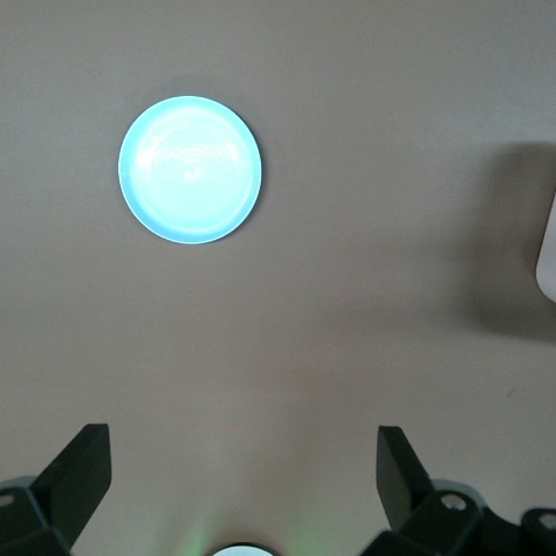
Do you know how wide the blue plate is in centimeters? 18.6
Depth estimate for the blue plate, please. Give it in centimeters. 58.7
